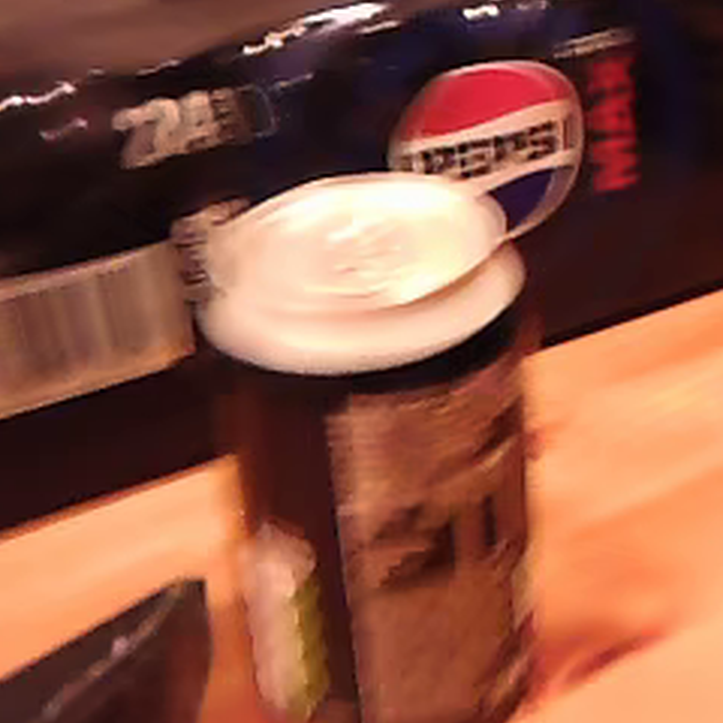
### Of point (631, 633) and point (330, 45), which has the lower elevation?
point (631, 633)

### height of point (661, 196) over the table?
4.4 cm

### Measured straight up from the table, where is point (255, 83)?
10.8 cm

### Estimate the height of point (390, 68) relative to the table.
10.5 cm

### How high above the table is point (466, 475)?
7.4 cm

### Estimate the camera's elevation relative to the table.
23.4 cm

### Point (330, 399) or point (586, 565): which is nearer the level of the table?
point (586, 565)

